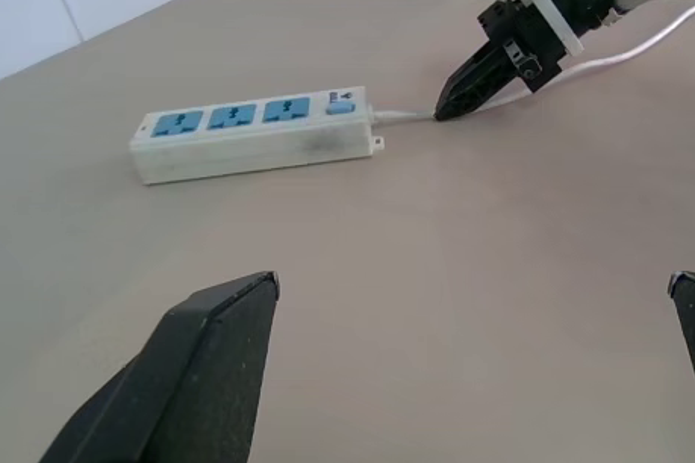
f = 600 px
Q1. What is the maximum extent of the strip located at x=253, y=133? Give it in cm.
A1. Probably 17.2 cm.

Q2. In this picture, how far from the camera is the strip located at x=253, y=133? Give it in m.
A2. Maybe 0.429 m.

